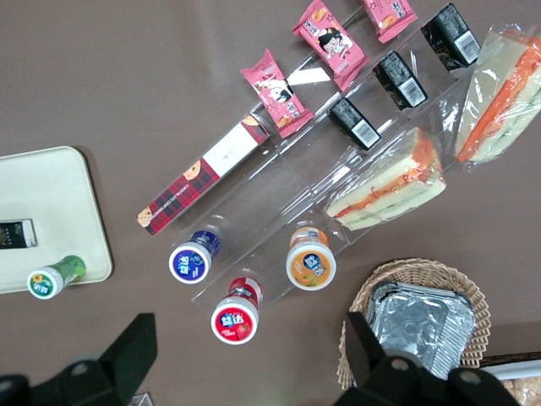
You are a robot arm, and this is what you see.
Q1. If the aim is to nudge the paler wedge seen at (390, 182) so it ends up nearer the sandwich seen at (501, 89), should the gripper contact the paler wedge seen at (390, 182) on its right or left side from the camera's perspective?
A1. Left.

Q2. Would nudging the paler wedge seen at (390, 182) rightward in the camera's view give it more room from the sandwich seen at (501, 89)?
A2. No.

